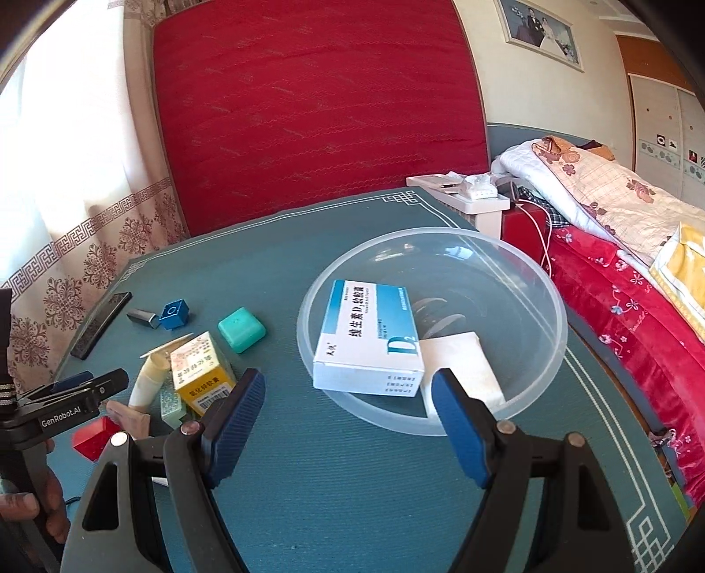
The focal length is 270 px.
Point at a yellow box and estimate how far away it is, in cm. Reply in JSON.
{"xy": [204, 377], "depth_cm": 17.8}
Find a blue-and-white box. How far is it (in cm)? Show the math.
Location: (368, 351)
Edge pixels: (320, 333), (419, 344)
Apparent size = sqrt((419 - 320)**2 + (344 - 333)**2) = 100 px
Physical size ~ 6.4 cm
Depth = focal length * physical size / apparent size = 270 * 6.4 / 100 = 17.3 cm
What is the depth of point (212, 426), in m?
0.071
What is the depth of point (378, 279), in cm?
28.7
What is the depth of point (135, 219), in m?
0.685
